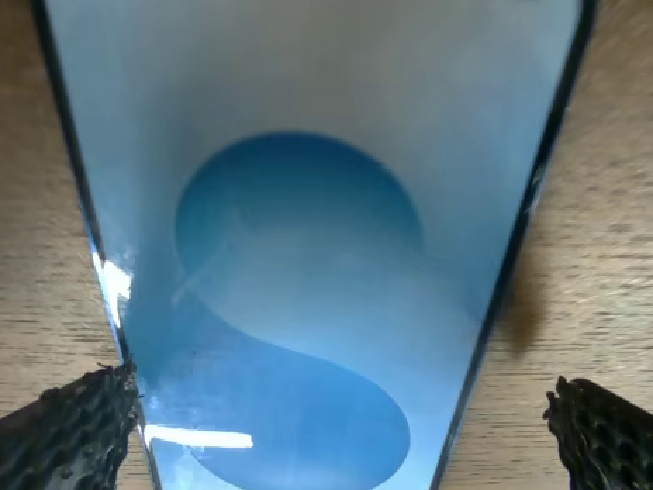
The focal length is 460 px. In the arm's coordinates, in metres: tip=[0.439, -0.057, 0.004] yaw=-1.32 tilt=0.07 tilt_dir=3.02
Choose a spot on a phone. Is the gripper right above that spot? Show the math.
Phone: at (311, 123)
Where the gripper would land: (348, 362)
Offset right in the image ~ -0.006 m
Offset up in the image ~ 0.055 m
Image right, in the arm's axes = (cos(yaw), sin(yaw)) = (cos(-1.32), sin(-1.32)) = (0.248, -0.969)
Image up, in the arm's axes = (-sin(yaw), cos(yaw)) = (0.969, 0.248)
Move = offset right * image right + offset up * image up = -0.006 * (0.248, -0.969) + 0.055 * (0.969, 0.248) = (0.052, 0.019) m
Goal = tip + move = (0.439, -0.057) + (0.052, 0.019) = (0.491, -0.038) m
Distance to move = sqrt(0.052**2 + 0.019**2) = 0.055 m
Lined up (within 0.02 m)? 0.055 >= 0.02, so no
